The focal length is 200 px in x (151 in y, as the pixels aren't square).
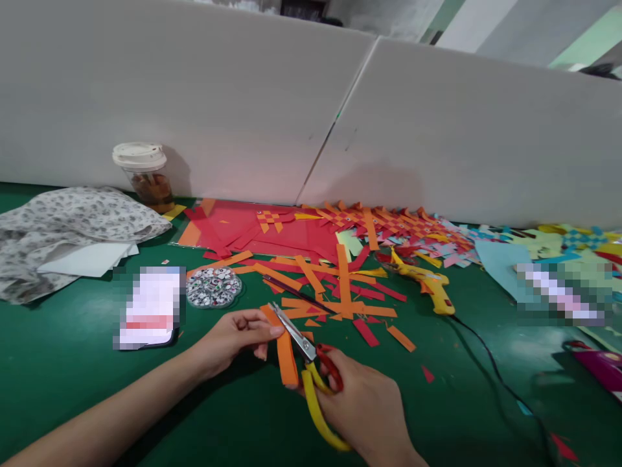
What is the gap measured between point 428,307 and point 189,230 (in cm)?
52.8

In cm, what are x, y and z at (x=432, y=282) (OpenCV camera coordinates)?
(23.1, 13.0, 47.6)

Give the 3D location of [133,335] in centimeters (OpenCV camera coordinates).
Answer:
(-24.4, 19.0, 22.6)

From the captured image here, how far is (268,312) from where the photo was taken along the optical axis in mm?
240

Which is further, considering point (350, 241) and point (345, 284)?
point (350, 241)

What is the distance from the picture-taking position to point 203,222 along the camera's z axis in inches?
17.17

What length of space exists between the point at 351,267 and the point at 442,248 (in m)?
0.293

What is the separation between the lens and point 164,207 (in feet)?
1.404

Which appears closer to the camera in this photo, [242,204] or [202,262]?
[202,262]

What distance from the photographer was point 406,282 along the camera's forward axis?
49.1 centimetres

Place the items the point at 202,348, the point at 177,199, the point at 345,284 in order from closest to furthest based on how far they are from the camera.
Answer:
the point at 202,348 → the point at 345,284 → the point at 177,199

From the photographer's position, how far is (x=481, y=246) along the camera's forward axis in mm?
660

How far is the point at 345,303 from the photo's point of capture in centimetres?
39.6

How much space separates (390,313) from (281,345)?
250 mm

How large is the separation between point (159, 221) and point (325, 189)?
41.5 centimetres

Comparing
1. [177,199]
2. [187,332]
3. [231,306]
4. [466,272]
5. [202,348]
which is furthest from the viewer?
[466,272]

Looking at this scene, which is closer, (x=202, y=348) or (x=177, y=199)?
(x=202, y=348)

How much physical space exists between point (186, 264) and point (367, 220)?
0.471 m

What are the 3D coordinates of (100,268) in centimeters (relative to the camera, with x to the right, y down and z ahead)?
(-35.4, 8.1, 26.6)

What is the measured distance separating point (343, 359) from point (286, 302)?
133 mm

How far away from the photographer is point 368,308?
40.4 centimetres

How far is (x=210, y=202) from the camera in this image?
19.65 inches

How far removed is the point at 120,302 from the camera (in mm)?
255
